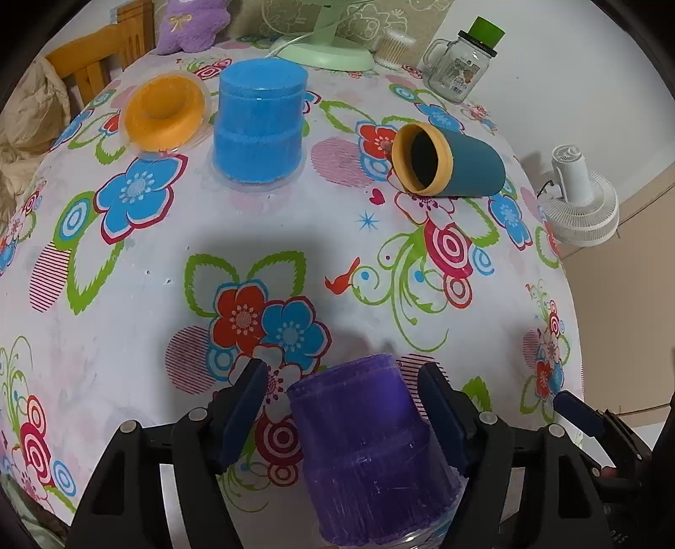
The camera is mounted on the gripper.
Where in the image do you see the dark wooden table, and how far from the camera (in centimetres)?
This image doesn't seem to have a dark wooden table in it.

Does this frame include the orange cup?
Yep.

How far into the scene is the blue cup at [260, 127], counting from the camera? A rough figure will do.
Somewhere near 12 cm.

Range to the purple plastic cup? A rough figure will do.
It's about 8 cm away.

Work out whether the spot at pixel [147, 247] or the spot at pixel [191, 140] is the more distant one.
The spot at pixel [191, 140] is the more distant one.

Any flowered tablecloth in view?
Yep.

